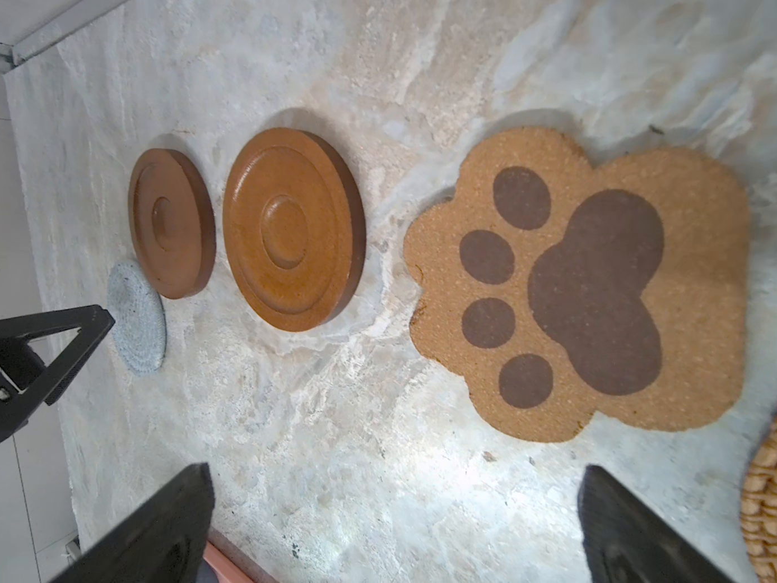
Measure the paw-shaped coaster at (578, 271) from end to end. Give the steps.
Real size ≈ 10.3 cm
Edge pixels: (568, 439), (580, 149)
Apparent size = √((580 - 568)² + (439 - 149)²) = 290 px
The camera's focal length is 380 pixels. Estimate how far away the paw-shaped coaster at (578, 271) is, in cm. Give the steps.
Depth = focal length × real size / apparent size = 380 × 10.3 / 290 = 13.5 cm
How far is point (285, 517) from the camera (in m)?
0.277
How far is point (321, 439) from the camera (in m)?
0.243
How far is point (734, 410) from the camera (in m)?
0.126
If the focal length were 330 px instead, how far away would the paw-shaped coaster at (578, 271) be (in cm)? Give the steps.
Depth = focal length × real size / apparent size = 330 × 10.3 / 290 = 11.7 cm
